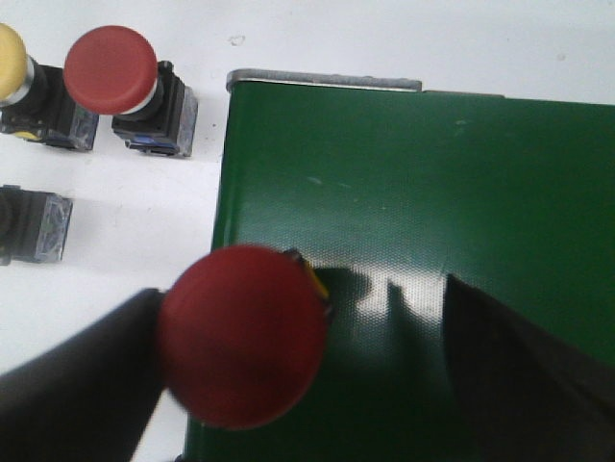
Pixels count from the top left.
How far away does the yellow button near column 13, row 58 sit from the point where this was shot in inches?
7.9 inches.
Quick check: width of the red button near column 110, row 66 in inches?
1.5 inches.
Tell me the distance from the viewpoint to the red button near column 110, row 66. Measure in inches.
7.7 inches.
